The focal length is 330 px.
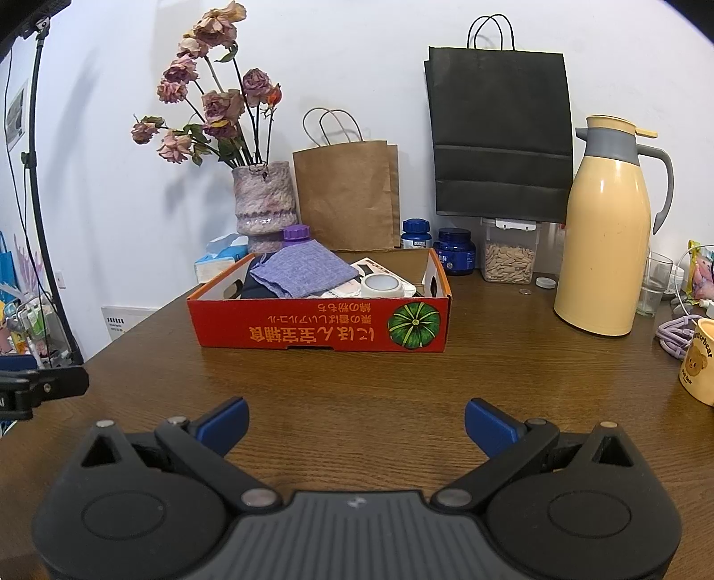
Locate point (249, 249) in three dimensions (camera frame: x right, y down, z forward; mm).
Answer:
(-237, -158, 685)

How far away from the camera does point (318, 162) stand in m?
0.61

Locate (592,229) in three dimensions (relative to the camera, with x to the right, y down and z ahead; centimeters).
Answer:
(31.2, -12.4, 35.1)

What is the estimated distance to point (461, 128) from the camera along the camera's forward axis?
0.48 meters

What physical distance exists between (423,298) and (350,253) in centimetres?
24.5

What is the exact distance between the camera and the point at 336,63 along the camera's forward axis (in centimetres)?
55.0

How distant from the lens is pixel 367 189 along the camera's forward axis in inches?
23.54

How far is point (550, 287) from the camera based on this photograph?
1.809 feet

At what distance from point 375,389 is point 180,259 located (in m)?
0.81

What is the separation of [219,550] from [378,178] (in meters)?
0.64

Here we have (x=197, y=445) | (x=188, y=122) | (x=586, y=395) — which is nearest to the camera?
(x=197, y=445)

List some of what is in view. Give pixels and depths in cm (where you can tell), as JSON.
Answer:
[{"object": "wooden table", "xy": [357, 370], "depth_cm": 35.8}, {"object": "glass", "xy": [654, 283]}, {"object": "cream thermos jug", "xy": [603, 232], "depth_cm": 33.9}, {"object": "yellow cup", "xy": [699, 362]}]

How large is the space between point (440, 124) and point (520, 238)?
0.25 metres

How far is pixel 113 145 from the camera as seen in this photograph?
74.5 cm

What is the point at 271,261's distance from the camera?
443 mm

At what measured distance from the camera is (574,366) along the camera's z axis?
33.0cm

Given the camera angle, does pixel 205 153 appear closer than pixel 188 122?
Yes
